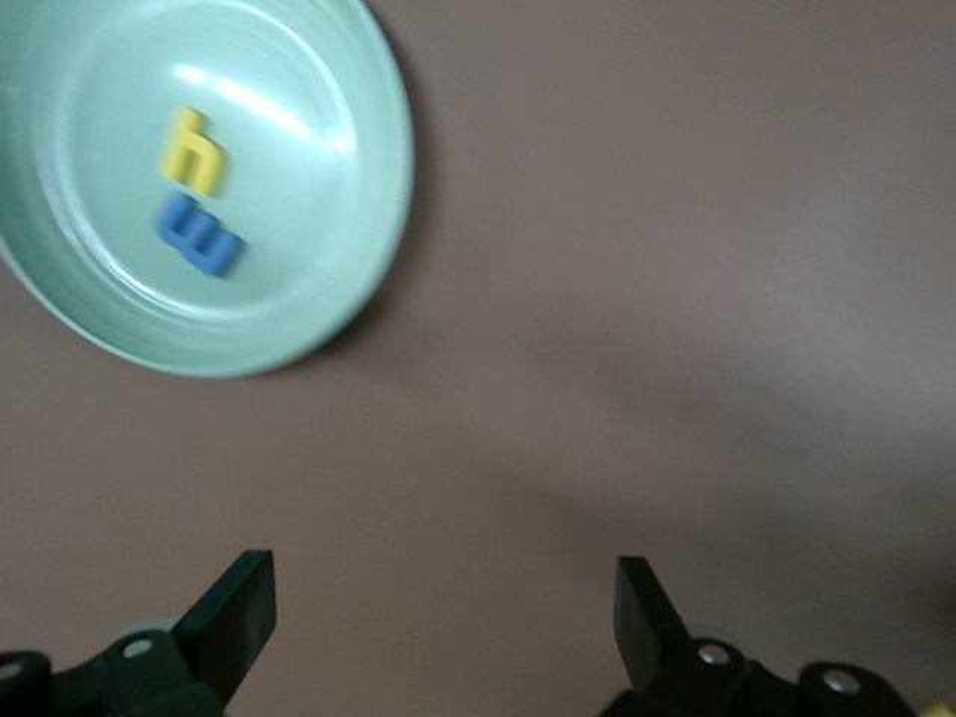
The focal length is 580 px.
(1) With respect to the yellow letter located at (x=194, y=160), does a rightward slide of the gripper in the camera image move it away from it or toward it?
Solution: away from it
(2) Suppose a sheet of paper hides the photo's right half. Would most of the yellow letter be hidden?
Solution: no
